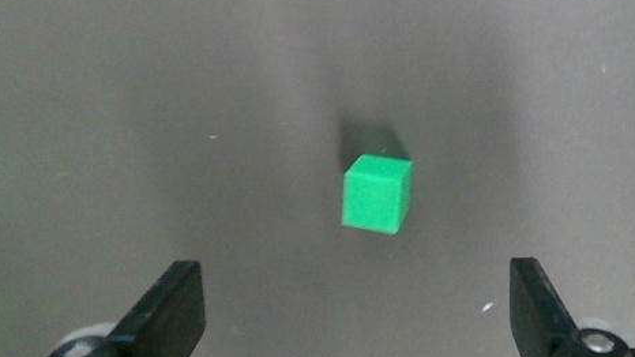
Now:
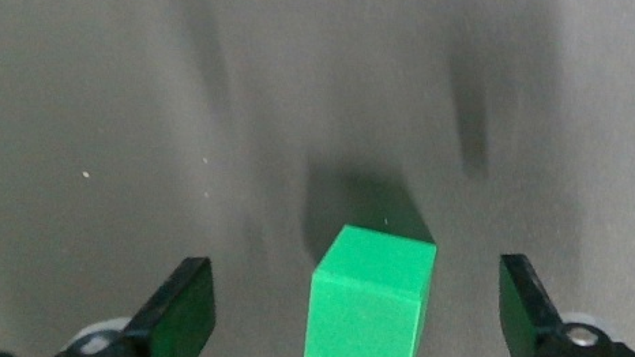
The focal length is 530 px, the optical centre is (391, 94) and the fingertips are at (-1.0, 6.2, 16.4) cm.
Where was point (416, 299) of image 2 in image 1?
[398, 181]
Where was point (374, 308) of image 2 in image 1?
[377, 187]
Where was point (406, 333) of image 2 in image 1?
[394, 198]
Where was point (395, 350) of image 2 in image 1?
[390, 206]
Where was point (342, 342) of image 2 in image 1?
[362, 205]
